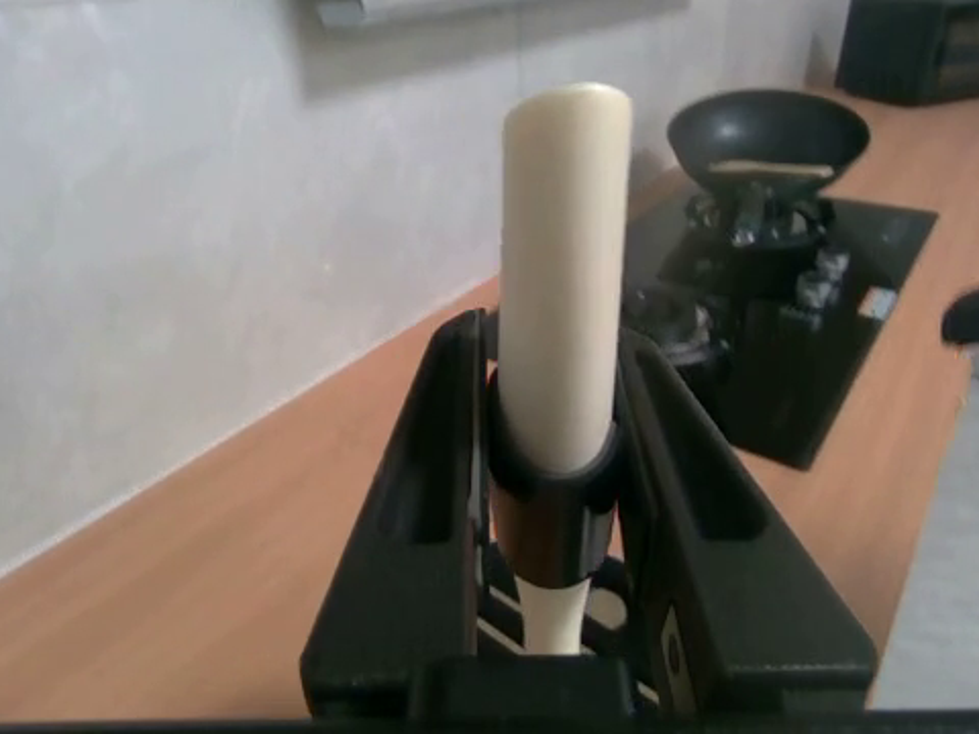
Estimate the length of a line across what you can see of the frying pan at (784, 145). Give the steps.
True size ≈ 27.1 cm
Edge pixels: (667, 135), (862, 152)
Size in the image = √((862 − 667)² + (152 − 135)²) = 196 px
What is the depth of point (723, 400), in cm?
67.6
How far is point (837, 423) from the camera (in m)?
0.643
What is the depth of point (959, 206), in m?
1.024
